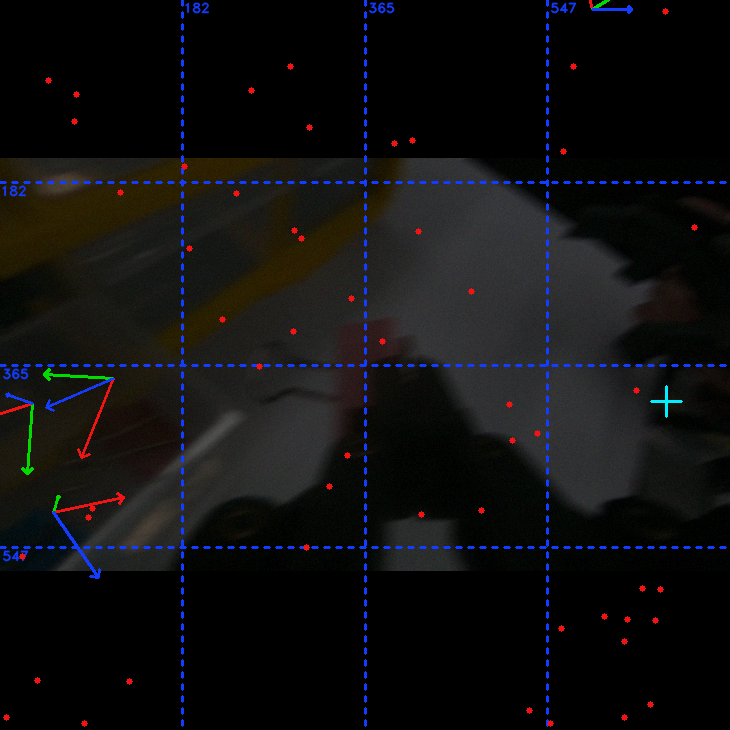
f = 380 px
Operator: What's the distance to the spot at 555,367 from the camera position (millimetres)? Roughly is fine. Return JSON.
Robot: {"result_mm": 320}
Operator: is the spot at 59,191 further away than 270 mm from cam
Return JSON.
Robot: {"result": false}
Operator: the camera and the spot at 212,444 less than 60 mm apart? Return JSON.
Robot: {"result": false}
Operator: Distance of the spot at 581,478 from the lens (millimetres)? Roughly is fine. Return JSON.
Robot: {"result_mm": 271}
